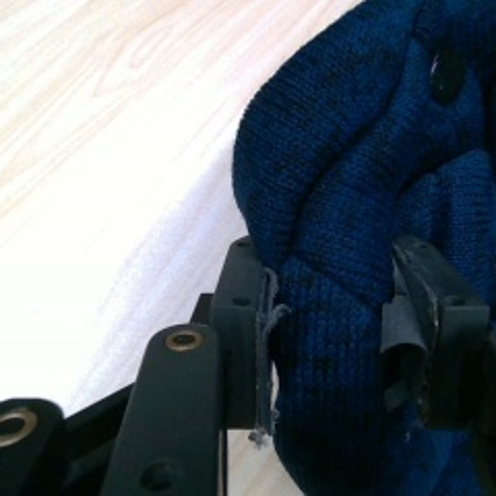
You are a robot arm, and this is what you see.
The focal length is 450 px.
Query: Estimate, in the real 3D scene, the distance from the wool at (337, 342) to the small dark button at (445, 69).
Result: ~2.5 inches.
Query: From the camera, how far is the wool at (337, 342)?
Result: ~3.4 inches.
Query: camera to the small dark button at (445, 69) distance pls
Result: ~3.8 inches.
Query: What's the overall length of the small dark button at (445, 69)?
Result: ~0.5 inches.
